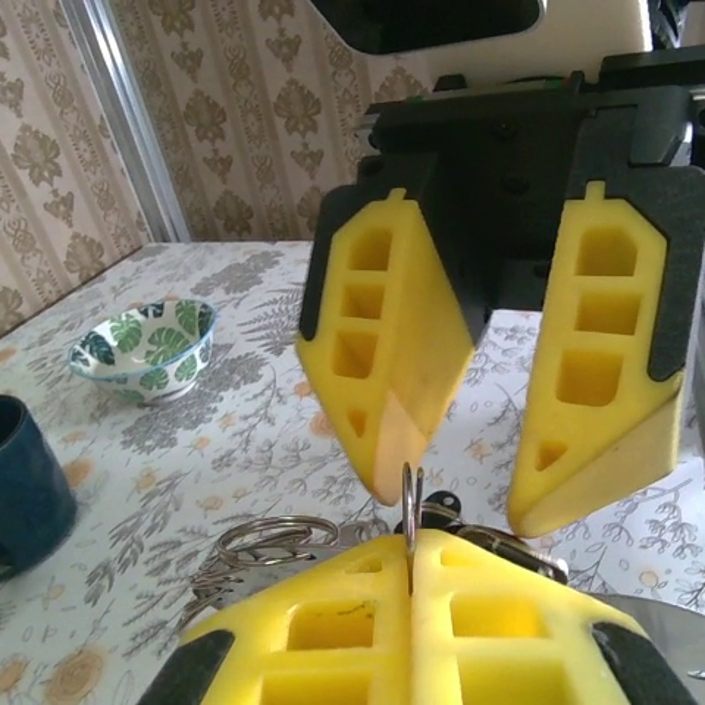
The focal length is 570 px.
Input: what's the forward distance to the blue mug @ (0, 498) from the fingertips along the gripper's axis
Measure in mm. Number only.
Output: 184
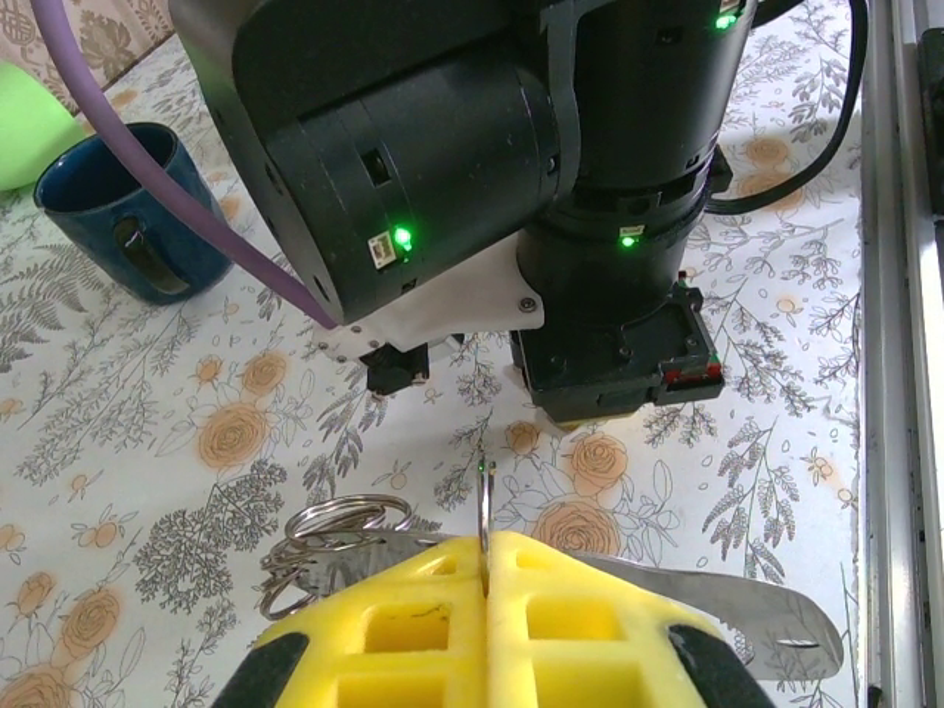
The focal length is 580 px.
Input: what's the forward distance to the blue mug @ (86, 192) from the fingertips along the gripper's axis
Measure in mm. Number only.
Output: 308
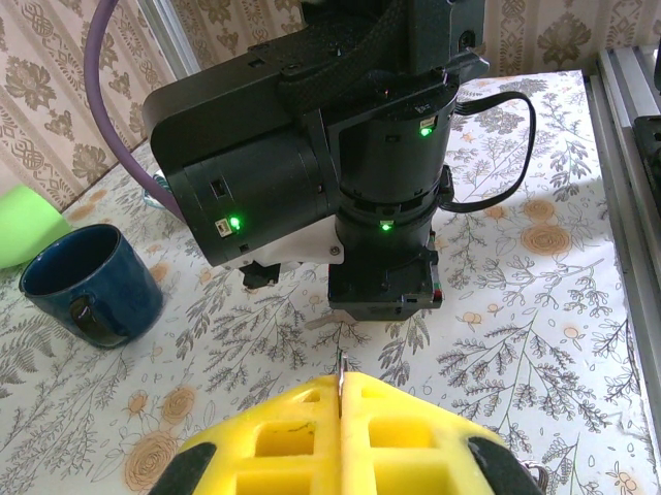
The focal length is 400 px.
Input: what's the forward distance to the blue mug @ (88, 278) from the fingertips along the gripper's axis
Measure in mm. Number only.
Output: 205
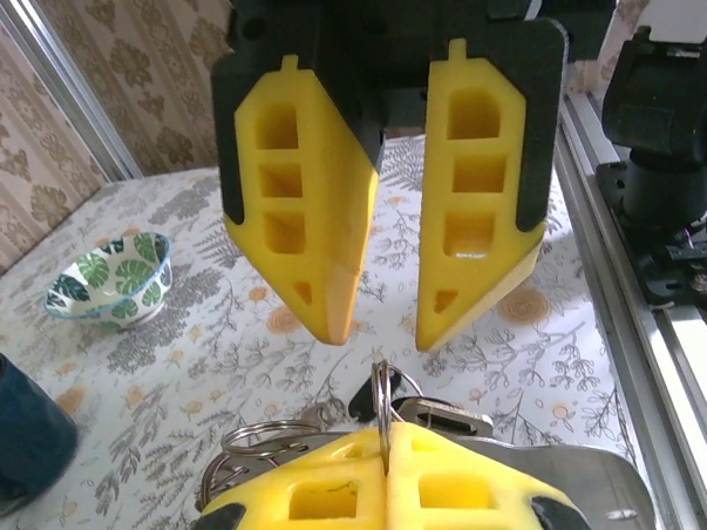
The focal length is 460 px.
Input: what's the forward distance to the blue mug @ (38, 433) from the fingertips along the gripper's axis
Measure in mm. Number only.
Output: 168
